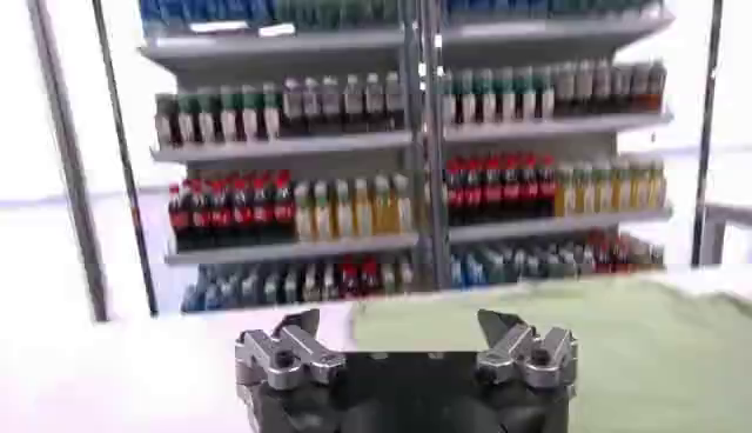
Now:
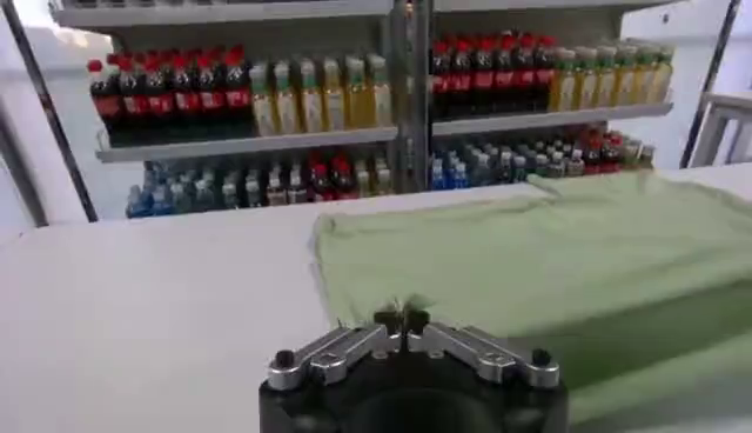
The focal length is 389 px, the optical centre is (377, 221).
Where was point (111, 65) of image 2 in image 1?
[185, 187]
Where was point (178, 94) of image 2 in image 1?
[235, 210]
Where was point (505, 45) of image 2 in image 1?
[510, 164]
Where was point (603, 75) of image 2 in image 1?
[601, 187]
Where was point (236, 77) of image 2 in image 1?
[283, 195]
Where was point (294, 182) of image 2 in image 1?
[327, 282]
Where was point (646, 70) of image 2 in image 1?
[641, 181]
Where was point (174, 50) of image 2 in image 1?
[235, 174]
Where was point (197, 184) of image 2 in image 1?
[244, 284]
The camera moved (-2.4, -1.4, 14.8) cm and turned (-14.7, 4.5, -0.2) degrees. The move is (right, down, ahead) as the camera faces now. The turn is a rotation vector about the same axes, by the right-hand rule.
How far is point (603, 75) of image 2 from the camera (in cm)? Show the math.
Same point in image 1: (601, 187)
Lens distortion: small
Without the rotation = (601, 187) rotated by (14.7, -4.5, 0.2) degrees = (573, 86)
Disparity in x = 573 - 603 = -30 px
Pixels from centre = 573 - 377 = 196 px
Depth = (focal length × move right - pixels from centre × move ahead) / disparity = (389 × (-2.4) - 196 × 14.8) / (-30) = (-933.6 - 2900.8) / (-30) = -3834.4 / (-30) = 127.8 cm
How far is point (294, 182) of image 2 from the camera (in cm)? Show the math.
Same point in image 1: (327, 282)
Lens distortion: small
Without the rotation = (327, 282) rotated by (14.7, -4.5, 0.2) degrees = (296, 181)
Disparity in x = 296 - 294 = 2 px, too small to triangulate
Depth by eye ≈ 125.5 cm
